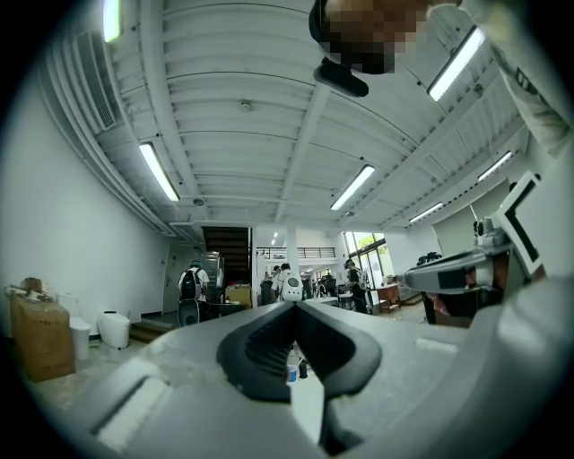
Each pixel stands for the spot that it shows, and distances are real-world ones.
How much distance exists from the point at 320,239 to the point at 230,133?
16.385ft

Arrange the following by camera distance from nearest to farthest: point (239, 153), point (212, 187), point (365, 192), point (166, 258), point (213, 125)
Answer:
point (213, 125), point (239, 153), point (212, 187), point (365, 192), point (166, 258)

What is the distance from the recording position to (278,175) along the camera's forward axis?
216.4 cm

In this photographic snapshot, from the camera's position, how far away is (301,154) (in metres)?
1.64

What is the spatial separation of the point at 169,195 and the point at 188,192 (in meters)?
0.51

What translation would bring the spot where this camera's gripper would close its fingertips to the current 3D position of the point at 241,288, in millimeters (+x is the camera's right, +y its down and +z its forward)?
(-1010, 1107, 2470)

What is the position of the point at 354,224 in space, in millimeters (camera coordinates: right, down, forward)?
(1971, -227, 3930)

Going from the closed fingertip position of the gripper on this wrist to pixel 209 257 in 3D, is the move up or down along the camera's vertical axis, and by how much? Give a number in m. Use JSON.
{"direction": "down", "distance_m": 0.540}

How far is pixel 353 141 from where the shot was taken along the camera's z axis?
1.60 meters

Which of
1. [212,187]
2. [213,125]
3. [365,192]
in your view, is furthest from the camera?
[365,192]

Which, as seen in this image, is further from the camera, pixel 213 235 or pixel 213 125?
pixel 213 235

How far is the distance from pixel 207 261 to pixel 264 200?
191.5 cm

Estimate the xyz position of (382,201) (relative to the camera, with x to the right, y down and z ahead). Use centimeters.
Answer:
(230.9, -77.3, 298.2)

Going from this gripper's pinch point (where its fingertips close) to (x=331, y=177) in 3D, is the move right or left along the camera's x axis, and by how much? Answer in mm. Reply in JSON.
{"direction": "right", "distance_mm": 723}

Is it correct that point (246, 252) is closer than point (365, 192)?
No

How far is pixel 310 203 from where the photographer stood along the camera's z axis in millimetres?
2945

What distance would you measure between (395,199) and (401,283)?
3.72 meters

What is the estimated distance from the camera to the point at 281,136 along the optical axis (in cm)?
153.5

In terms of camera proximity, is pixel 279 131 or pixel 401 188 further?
pixel 401 188

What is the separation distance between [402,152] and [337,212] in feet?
6.57

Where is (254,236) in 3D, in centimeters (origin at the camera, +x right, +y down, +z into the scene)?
(-96.7, 11.6, 354.3)

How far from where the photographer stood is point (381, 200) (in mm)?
2940

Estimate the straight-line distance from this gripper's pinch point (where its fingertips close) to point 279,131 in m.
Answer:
1.89

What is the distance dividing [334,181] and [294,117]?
4.490 feet

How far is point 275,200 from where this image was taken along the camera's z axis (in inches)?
96.33

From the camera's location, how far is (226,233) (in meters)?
3.42

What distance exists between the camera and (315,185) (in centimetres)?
244.4
